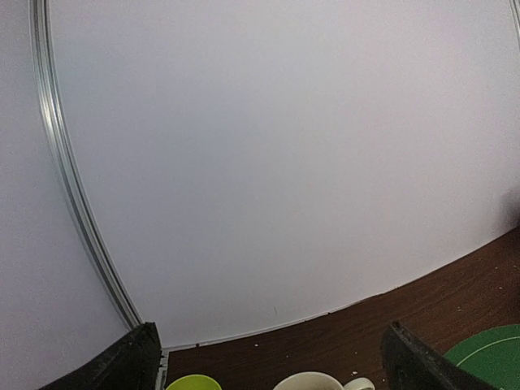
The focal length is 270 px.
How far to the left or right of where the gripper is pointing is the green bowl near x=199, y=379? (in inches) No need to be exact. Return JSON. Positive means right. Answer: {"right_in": -5}
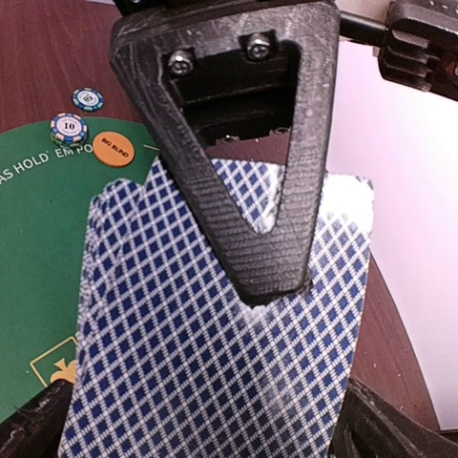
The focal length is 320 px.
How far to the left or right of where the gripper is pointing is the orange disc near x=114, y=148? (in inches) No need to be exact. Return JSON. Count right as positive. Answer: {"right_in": -4}
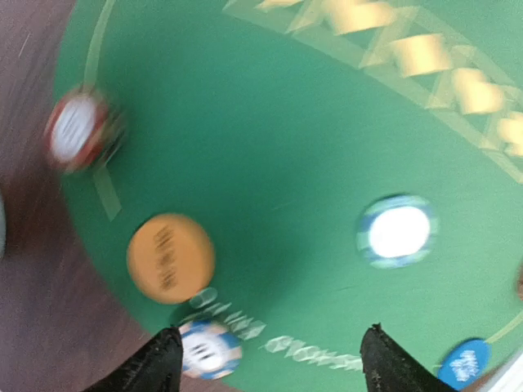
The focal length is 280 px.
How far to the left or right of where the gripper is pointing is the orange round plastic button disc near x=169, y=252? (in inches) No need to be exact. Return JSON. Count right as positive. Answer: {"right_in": -2}
